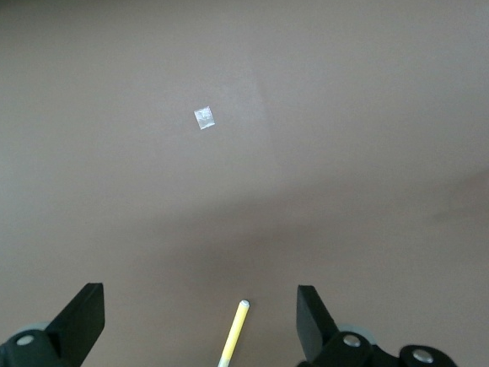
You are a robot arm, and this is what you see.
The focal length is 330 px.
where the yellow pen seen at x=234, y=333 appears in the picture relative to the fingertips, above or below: Below
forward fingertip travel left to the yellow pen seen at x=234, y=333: 0.331 metres
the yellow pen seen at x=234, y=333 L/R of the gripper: Right
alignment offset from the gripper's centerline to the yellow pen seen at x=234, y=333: 0.030 metres right, 0.229 metres down
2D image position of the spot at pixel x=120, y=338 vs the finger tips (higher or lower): Lower
